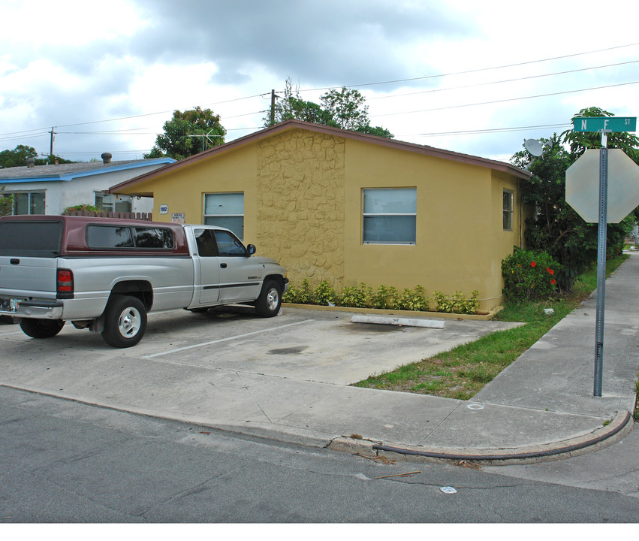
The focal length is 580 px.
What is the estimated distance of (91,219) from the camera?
884 cm

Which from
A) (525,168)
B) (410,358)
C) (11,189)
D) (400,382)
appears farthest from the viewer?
(11,189)

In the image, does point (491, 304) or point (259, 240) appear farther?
point (259, 240)

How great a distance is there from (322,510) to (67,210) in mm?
17526

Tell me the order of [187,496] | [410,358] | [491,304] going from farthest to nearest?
[491,304] → [410,358] → [187,496]

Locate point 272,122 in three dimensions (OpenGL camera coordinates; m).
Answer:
(-2.97, 9.33, -36.69)

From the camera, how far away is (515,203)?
46.8 ft

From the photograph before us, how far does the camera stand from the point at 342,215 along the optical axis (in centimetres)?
1393

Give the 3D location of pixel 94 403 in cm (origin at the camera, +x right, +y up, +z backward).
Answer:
(-258, -153, -669)

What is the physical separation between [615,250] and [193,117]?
34.4 m

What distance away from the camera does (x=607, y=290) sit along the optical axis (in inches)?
659

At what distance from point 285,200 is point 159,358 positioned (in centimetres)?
695

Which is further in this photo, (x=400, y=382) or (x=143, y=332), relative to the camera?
(x=143, y=332)

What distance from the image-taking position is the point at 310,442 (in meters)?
5.38

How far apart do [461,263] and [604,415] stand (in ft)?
22.8

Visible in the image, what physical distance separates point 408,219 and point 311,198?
2511mm

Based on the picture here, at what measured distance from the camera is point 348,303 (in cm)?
1366

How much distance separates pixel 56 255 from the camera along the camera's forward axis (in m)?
8.29

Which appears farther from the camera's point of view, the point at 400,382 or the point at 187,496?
the point at 400,382

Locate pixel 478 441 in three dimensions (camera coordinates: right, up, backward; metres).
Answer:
(1.43, -1.53, -5.22)

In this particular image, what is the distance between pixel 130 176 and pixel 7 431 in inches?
844

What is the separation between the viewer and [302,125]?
14.2 meters

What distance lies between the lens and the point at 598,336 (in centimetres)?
638
